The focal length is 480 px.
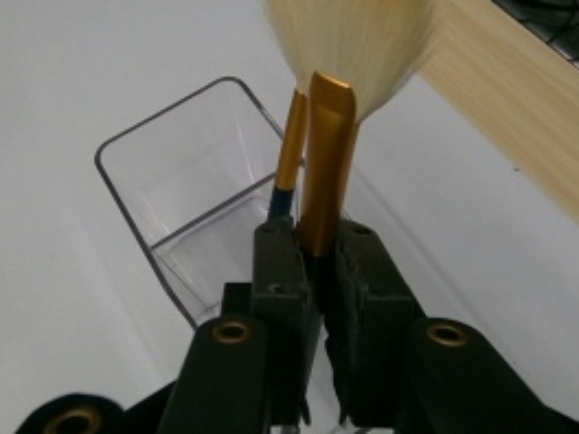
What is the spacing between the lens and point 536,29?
1.322m

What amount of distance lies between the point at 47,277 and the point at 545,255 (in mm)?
267

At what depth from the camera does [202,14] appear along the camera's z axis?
1.080 feet

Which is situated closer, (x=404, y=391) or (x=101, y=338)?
(x=404, y=391)

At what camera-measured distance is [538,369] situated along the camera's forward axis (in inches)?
8.99

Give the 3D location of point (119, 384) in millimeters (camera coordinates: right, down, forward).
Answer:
(-85, 84, 232)

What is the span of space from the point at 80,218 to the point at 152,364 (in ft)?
0.321

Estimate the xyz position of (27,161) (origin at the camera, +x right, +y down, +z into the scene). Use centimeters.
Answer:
(-16.4, -3.5, 28.9)

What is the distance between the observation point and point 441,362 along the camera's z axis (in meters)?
0.064

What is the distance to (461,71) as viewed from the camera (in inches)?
13.07

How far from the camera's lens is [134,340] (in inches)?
9.48

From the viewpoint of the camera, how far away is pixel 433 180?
10.73 inches

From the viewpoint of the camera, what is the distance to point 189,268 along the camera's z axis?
25.3 cm

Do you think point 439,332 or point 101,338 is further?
point 101,338

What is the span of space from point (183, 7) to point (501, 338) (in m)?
0.289

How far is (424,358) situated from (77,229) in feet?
0.811

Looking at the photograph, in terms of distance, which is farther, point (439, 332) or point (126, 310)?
point (126, 310)

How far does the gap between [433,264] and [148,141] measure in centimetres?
15.7

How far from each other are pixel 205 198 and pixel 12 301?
0.120 metres

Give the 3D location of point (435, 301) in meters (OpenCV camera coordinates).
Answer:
(0.073, 0.042, 0.243)

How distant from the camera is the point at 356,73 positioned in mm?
80

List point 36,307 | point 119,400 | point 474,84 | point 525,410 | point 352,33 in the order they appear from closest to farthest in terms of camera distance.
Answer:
point 525,410 → point 352,33 → point 119,400 → point 36,307 → point 474,84

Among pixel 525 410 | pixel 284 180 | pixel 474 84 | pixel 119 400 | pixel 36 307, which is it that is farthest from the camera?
pixel 474 84
